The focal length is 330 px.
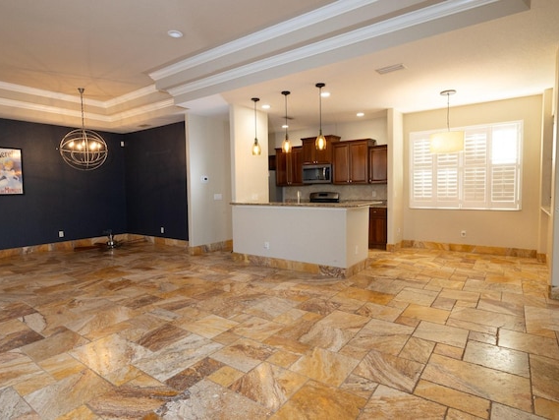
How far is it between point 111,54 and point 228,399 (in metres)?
4.87

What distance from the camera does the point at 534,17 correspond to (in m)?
3.13

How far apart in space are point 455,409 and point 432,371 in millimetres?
422

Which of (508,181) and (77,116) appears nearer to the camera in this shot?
(508,181)

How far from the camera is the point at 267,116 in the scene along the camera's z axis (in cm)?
684

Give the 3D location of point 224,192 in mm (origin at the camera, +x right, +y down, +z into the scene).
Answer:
(-1261, -403, 7533)

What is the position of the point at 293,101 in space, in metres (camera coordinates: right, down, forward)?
(0.24, -1.89, 5.77)

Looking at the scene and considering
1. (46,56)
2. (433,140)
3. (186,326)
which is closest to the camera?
(186,326)

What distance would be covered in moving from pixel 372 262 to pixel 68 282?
4.85 metres

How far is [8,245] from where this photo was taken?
681 centimetres

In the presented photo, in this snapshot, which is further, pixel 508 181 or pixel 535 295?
pixel 508 181

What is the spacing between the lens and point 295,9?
12.1 ft

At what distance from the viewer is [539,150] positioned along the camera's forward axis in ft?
18.9

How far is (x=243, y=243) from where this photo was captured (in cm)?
605

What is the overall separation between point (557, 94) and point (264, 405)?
14.9ft

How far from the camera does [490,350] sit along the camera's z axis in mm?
2713

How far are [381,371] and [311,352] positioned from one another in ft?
1.83

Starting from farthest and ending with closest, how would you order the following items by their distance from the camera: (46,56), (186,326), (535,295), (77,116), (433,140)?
(77,116) > (433,140) > (46,56) > (535,295) > (186,326)

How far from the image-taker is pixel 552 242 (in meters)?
3.93

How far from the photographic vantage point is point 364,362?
254 centimetres

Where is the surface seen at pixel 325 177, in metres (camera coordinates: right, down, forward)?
(1.09, -0.76, 7.76)

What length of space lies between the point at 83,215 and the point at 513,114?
9.39m
